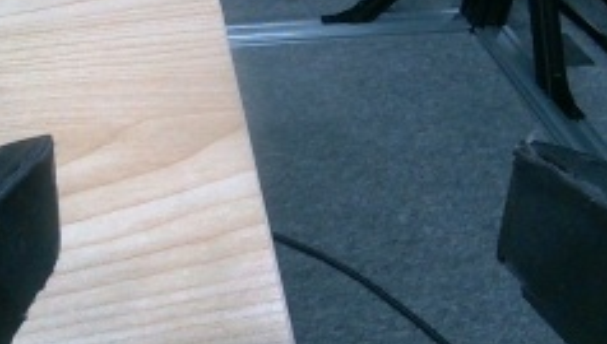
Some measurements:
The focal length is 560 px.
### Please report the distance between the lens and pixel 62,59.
0.205 meters.

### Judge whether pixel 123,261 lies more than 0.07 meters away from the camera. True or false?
True

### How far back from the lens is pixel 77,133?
The camera is 0.177 meters from pixel 77,133.

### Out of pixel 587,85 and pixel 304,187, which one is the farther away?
My answer is pixel 587,85.

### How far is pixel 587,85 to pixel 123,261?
About 1.237 meters apart.

